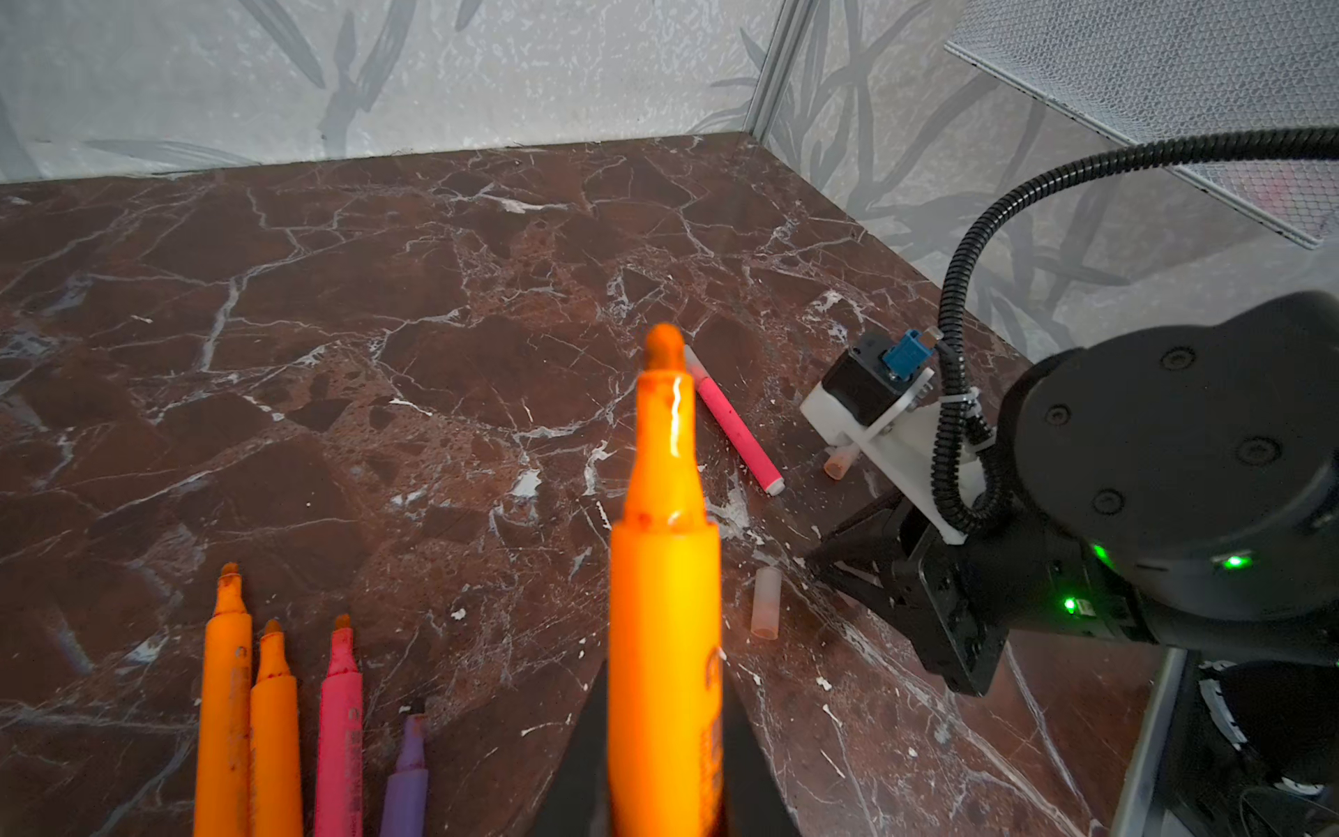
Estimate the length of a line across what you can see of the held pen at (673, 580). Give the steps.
Actual size ≈ 1.5 cm
Edges: (609, 580), (721, 580)
Apparent size = 721 - 609 = 112 px
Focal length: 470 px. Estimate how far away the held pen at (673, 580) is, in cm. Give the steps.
Depth = focal length * actual size / apparent size = 470 * 1.5 / 112 = 6.3 cm
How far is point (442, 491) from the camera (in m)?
0.28
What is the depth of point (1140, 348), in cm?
12.8
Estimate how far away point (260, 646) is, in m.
0.21
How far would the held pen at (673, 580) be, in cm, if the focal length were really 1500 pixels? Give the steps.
Depth = focal length * actual size / apparent size = 1500 * 1.5 / 112 = 20.1 cm
